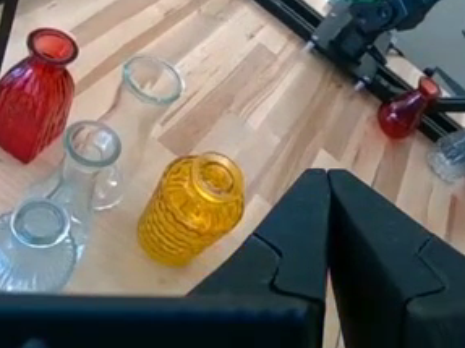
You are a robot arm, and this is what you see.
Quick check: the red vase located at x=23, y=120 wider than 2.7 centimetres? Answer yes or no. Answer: Yes.
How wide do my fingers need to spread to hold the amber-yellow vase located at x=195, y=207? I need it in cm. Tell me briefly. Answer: The breadth of the amber-yellow vase located at x=195, y=207 is about 6.5 centimetres.
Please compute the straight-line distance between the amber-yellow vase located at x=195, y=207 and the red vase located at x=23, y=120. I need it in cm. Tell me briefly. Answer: Straight-line distance, the amber-yellow vase located at x=195, y=207 to the red vase located at x=23, y=120: 15.7 centimetres.
